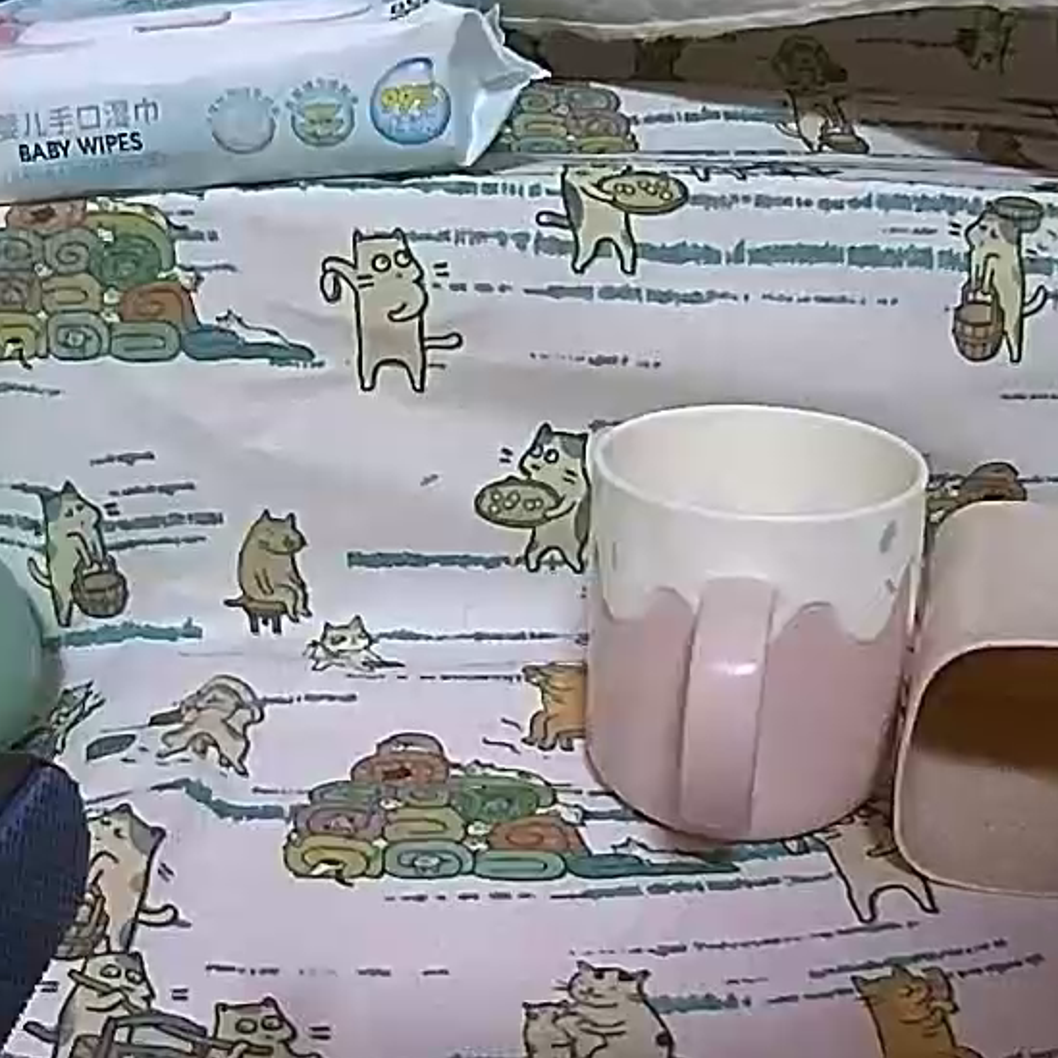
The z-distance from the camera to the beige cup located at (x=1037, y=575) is 27.7 cm.
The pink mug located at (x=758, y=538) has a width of 7.4 cm.
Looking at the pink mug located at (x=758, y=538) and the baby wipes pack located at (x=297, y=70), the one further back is the baby wipes pack.
